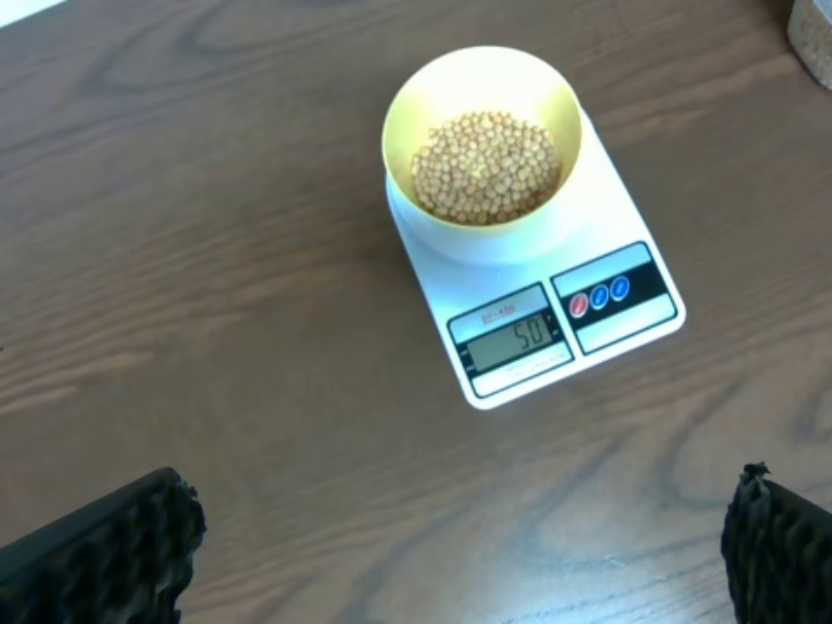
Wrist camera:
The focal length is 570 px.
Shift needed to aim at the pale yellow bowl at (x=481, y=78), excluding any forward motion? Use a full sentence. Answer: For a straight-on approach to the pale yellow bowl, shift the end effector 0.3 inches right and 1.9 inches up.
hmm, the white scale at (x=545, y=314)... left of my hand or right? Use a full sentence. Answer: With the gripper as reference, the white scale sits to the right.
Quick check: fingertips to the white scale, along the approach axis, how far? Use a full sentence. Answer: Counting only the direction the gripper points, the white scale is ahead of the jaw tips by 10.0 inches.
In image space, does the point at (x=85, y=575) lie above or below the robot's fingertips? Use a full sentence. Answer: The point at (x=85, y=575) appears below the robot's fingertips in the photo.
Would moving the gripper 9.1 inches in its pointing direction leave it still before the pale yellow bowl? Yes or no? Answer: Yes
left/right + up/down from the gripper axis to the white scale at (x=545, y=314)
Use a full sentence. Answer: In gripper coordinates, pointing the fingers straight at the white scale at (x=545, y=314) calls for a shift of 2.0 inches right and 3.5 inches down.
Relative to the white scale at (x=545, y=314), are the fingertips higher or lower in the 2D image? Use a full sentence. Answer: In the 2D image, the fingertips appear lower than the white scale at (x=545, y=314).
